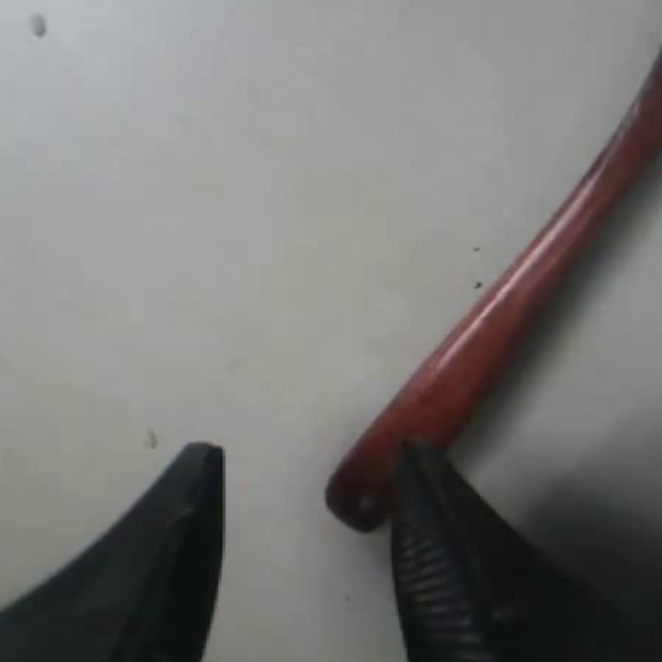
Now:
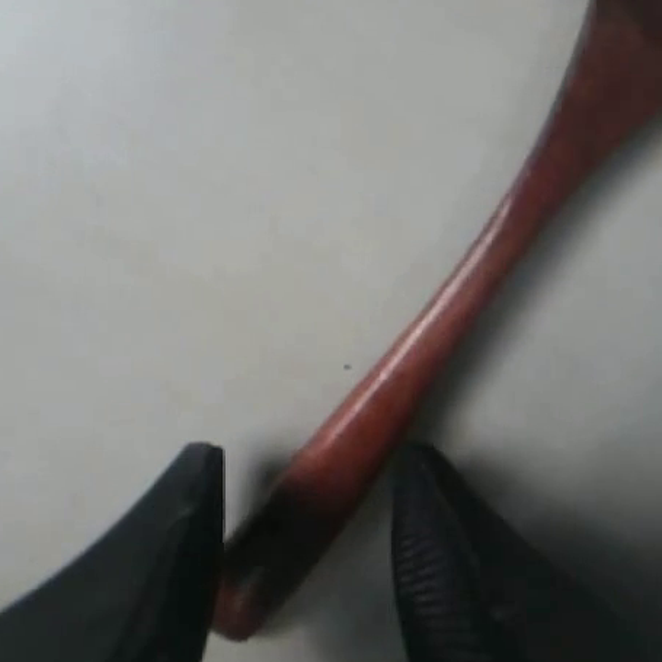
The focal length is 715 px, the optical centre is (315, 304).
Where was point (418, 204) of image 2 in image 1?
[563, 80]
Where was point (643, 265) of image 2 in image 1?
out of view
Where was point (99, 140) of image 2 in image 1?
[274, 30]
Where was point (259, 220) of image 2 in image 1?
[414, 99]
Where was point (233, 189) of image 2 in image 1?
[391, 71]
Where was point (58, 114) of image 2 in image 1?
[240, 8]
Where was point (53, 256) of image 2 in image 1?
[232, 137]
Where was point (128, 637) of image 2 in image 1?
on the gripper
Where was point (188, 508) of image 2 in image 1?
on the gripper
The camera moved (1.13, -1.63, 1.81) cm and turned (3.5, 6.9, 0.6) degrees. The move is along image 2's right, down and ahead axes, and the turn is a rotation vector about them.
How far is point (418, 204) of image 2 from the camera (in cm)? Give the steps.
In image 1: (563, 80)
Lens distortion: small
With the camera's turn undone = (563, 80) rotated by (-3.5, -6.9, -0.6) degrees = (465, 132)
Disparity in y = 132 - 204 = -72 px
Pixels from centre = 132 - 304 = -172 px
Depth = (focal length * move down - pixels from centre * move ahead) / disparity = (715 * (-1.63) - (-172) * 1.81) / (-72) = (-1165.45 - (-311.32)) / (-72) = -854.13 / (-72) = 11.9 cm
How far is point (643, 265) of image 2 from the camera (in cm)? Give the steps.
In image 1: out of view, so can't triangulate
Estimated depth: about 12.1 cm
